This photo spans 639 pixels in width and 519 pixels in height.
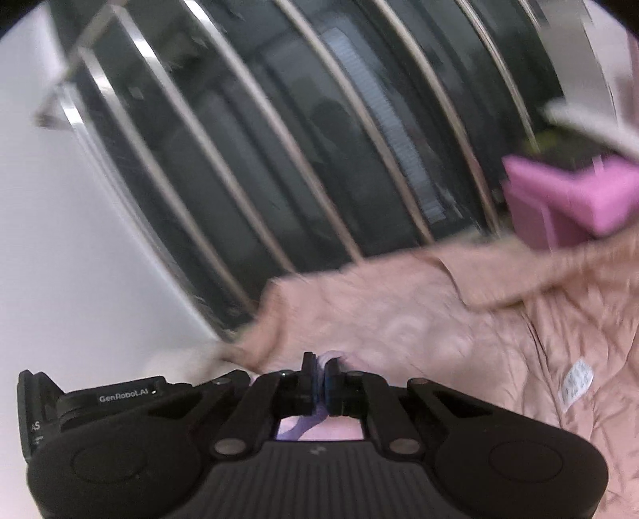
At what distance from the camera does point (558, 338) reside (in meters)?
0.222

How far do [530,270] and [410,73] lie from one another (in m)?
0.398

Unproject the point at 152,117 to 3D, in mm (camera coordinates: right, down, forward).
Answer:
(-374, -384, 508)

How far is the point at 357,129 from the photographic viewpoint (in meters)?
0.468

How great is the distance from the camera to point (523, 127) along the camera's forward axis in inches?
14.98

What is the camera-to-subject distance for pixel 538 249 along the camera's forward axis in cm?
37.5

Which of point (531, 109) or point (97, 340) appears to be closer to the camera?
point (531, 109)

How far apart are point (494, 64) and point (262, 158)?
478 millimetres

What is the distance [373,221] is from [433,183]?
0.151 m

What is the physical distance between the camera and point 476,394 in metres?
0.268

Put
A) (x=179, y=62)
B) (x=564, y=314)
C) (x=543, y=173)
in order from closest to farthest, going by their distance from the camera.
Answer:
(x=564, y=314) → (x=543, y=173) → (x=179, y=62)

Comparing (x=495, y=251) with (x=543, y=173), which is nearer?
(x=543, y=173)

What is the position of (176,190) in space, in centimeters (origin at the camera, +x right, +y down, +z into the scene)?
(-30.8, -21.3, 56.6)

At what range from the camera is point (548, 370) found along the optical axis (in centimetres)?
21.1

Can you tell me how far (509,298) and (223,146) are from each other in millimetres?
556

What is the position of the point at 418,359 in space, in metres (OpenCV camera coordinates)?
(0.130, 0.092, 0.366)

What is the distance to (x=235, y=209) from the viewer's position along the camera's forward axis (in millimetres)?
576

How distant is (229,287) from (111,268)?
32.3cm

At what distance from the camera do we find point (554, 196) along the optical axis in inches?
10.83

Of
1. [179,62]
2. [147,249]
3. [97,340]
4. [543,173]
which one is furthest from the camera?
[147,249]

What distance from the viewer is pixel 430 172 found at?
0.526 meters

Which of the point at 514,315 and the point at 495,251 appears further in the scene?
the point at 495,251
